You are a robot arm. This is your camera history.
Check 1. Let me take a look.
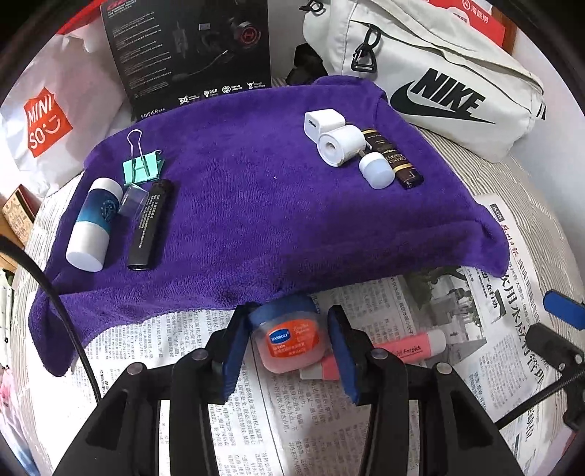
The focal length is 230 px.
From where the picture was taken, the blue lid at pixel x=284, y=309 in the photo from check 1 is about 10.5 centimetres away.
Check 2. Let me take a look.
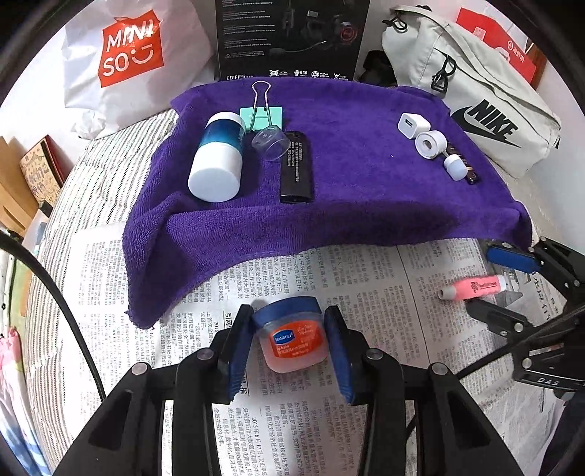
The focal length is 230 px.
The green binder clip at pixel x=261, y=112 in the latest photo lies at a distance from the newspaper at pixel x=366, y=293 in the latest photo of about 18.6 centimetres.
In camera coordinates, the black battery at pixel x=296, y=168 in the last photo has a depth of 15.7 centimetres.
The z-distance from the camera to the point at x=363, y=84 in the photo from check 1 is 19.2 centimetres.
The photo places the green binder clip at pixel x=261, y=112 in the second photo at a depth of 18.5 centimetres.
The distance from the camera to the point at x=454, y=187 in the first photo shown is 13.0 centimetres.
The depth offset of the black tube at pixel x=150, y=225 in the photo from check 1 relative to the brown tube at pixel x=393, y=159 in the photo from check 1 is -2.9 centimetres.
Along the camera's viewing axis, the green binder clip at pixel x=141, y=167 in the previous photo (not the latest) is 16.8 centimetres out.
